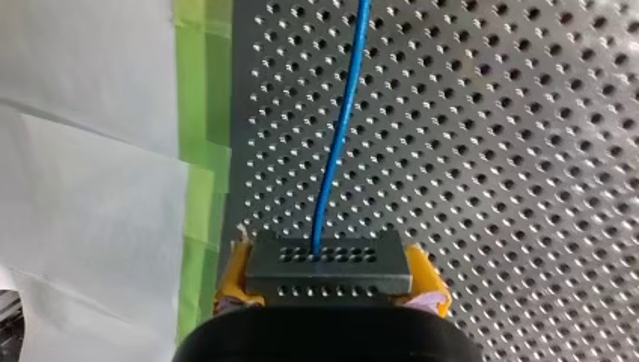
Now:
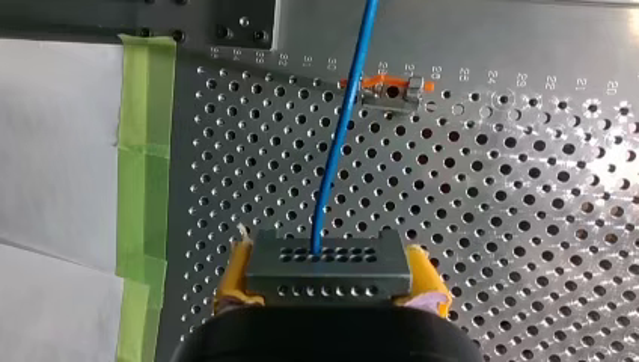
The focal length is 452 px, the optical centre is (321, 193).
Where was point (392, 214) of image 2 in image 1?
[475, 106]
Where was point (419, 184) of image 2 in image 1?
[511, 72]
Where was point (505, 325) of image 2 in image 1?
[583, 225]
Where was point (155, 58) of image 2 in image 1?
out of view
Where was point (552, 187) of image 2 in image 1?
out of view
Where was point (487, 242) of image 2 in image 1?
[580, 139]
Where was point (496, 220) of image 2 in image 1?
[595, 116]
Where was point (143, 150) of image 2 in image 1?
[199, 26]
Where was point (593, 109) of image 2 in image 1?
out of view
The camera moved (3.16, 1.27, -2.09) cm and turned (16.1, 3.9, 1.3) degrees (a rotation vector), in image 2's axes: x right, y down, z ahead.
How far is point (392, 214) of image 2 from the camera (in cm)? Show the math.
Same point in image 1: (475, 106)
Lens distortion: small
Corrected for the turn = (475, 106) rotated by (-16.1, -3.9, -1.3) degrees = (439, 232)
Disparity in x = 439 - 392 = 47 px
Pixels from centre = 439 - 321 = 118 px
Depth = (focal length · move right - pixels from centre · move ahead) / disparity = (452 · 3.16 - 118 · (-2.09)) / 47 = (1428.32 - (-246.62)) / 47 = 1674.94 / 47 = 35.6 cm
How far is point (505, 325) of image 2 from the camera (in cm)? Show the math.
Same point in image 1: (583, 225)
Lens distortion: small
Corrected for the turn = (583, 225) rotated by (-16.1, -3.9, -1.3) degrees = (559, 349)
Disparity in x = 559 - 505 = 54 px
Pixels from centre = 559 - 321 = 238 px
Depth = (focal length · move right - pixels from centre · move ahead) / disparity = (452 · 3.16 - 238 · (-2.09)) / 54 = (1428.32 - (-497.42)) / 54 = 1925.74 / 54 = 35.7 cm
